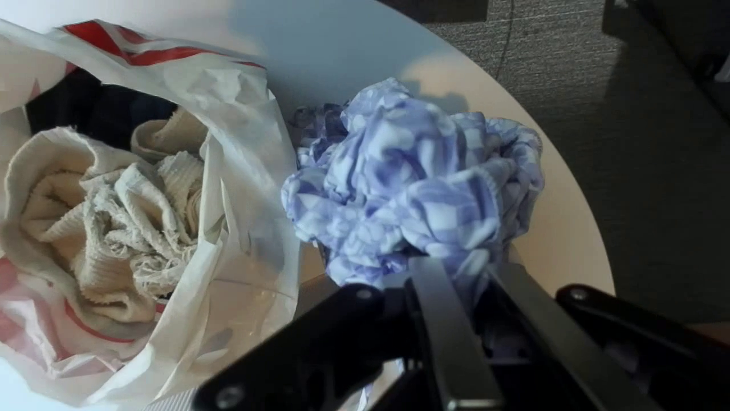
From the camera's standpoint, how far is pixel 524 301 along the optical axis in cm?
10.2

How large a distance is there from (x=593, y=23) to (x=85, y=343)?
48.22 inches

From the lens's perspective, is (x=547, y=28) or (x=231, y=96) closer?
(x=231, y=96)

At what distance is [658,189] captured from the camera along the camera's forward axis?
1.221 metres

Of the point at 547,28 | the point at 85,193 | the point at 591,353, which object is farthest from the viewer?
the point at 547,28

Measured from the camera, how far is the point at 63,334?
1.002ft

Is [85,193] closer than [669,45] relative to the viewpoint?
Yes

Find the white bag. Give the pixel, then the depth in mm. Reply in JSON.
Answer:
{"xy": [251, 205], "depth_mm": 314}

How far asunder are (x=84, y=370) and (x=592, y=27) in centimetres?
123.3

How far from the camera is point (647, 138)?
116.7 centimetres

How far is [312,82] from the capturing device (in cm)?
40.9

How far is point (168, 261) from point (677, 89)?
131.5 cm

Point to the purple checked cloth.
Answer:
(399, 172)

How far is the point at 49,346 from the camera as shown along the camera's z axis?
0.983 ft

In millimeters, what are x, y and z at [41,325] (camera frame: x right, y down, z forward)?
(-231, 83, 297)

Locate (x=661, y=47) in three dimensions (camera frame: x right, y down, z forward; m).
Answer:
(0.761, -0.413, 1.082)

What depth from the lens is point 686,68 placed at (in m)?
1.099

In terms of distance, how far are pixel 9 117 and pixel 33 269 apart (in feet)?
0.398

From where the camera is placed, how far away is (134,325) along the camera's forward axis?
1.138 feet
